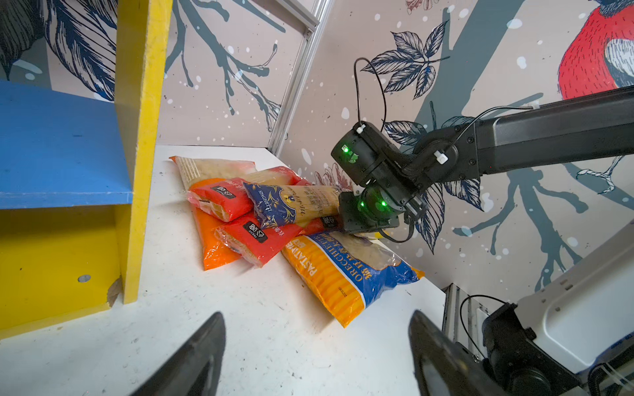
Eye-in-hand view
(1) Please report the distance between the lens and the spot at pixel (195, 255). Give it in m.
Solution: Somewhere near 0.338 meters.
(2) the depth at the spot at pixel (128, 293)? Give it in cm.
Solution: About 24.5 centimeters from the camera.
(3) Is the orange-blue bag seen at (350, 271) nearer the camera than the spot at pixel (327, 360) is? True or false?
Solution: False.
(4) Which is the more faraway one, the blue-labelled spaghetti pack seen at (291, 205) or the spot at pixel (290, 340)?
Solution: The blue-labelled spaghetti pack seen at (291, 205), it's more distant.
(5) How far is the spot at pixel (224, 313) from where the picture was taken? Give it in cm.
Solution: 28.8 centimeters.
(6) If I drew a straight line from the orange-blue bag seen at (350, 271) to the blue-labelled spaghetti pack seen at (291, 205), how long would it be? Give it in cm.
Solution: They're about 14.5 centimeters apart.
